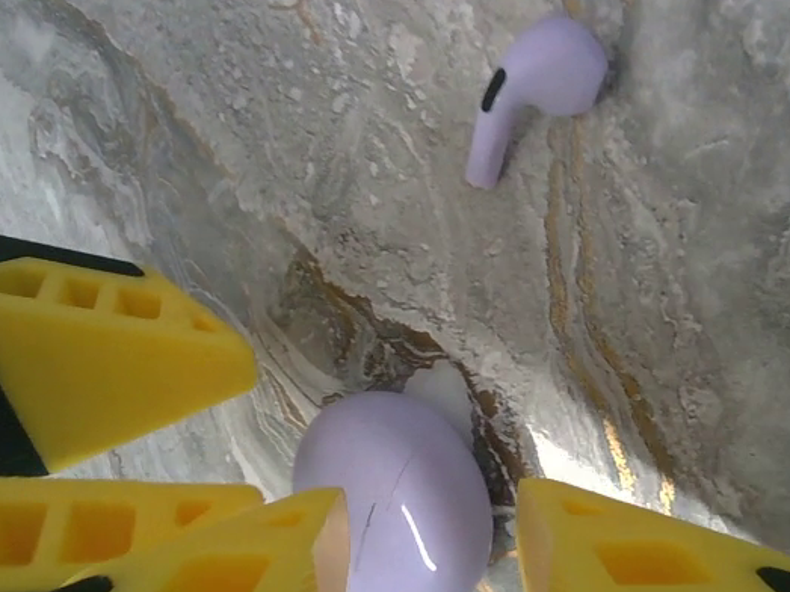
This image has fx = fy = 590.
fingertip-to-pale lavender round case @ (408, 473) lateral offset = left: 4 mm
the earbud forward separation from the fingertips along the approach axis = 29 mm
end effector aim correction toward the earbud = right: 19 mm and up: 63 mm
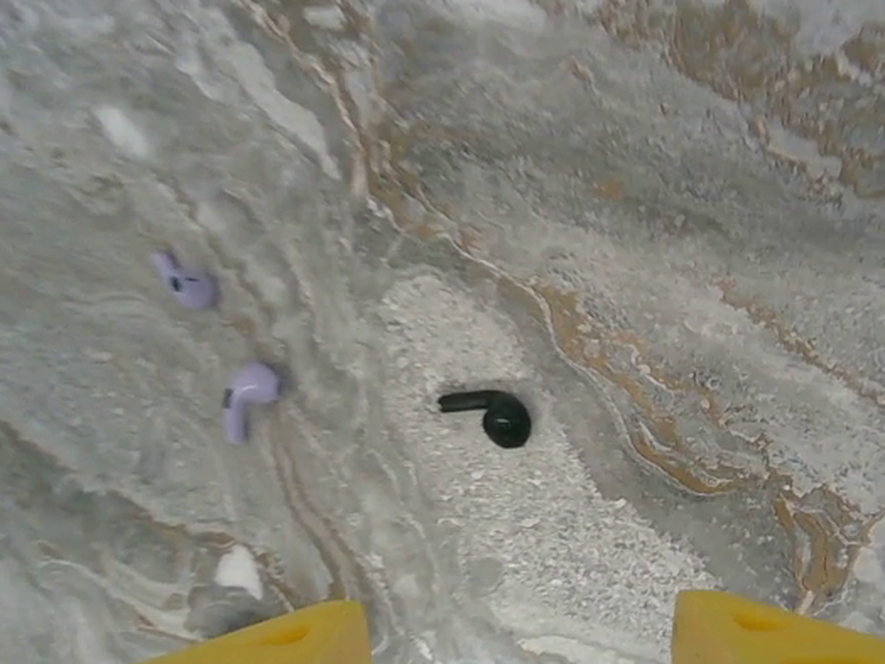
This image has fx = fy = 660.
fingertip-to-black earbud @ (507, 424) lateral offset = left: 2 mm
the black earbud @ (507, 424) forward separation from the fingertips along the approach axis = 109 mm
